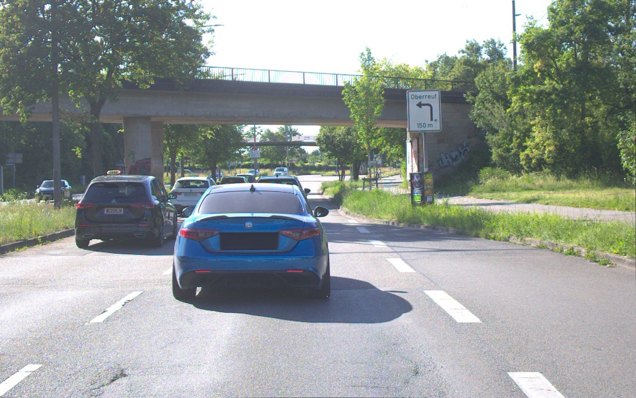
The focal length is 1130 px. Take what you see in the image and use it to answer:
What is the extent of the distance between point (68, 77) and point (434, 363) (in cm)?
3053

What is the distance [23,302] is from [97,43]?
24943 millimetres

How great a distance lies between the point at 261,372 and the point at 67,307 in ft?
16.2

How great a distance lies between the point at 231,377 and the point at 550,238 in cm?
1577

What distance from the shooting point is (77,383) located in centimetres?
841

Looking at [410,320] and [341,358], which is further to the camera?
[410,320]

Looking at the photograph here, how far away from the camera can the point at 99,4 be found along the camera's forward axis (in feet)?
128

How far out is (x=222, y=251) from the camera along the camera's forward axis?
40.8ft

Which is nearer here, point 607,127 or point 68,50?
point 68,50

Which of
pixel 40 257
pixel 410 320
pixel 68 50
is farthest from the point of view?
pixel 68 50

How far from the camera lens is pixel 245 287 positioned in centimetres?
1242

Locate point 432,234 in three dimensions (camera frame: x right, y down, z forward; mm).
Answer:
(2911, 976, 28321)

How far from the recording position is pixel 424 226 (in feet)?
103

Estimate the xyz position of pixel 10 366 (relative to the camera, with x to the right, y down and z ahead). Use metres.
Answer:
(-2.45, 1.37, 9.12)

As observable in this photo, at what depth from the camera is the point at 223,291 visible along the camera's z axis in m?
12.5

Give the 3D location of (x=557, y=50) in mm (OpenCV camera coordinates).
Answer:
(12344, -7302, 57924)

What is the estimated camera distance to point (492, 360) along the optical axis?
9405mm

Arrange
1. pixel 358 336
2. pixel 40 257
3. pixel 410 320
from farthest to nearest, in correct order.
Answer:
pixel 40 257, pixel 410 320, pixel 358 336

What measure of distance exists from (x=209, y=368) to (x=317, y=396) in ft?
4.61

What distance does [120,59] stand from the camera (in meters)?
39.3

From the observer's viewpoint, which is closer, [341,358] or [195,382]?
[195,382]

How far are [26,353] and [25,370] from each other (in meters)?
0.93

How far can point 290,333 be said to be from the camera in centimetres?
1101
